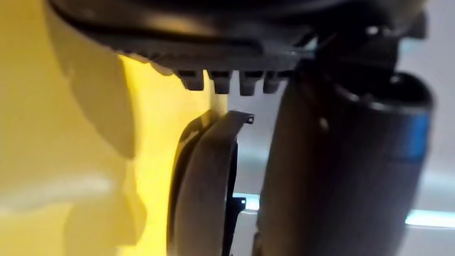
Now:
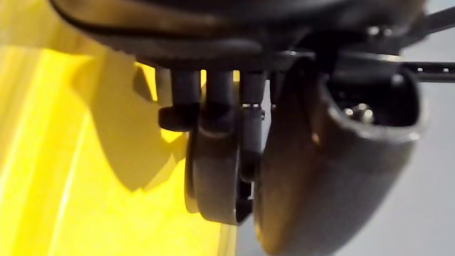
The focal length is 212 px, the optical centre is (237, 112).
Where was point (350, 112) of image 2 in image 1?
moved
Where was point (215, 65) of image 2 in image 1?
on the gripper
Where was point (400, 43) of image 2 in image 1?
on the gripper
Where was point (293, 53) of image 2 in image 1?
on the gripper
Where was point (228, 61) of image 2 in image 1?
on the gripper
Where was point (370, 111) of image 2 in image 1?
moved
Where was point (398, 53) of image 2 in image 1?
on the gripper
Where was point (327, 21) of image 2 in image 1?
on the gripper
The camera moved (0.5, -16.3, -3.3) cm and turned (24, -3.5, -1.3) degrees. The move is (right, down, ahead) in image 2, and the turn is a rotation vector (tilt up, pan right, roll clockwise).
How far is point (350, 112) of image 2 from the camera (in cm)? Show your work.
Same point in image 1: it moved, so can't triangulate
Depth by eye ≈ 5.0 cm
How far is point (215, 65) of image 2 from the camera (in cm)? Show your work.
Same point in image 1: it moves with the camera, so can't triangulate
Depth by eye ≈ 6.8 cm
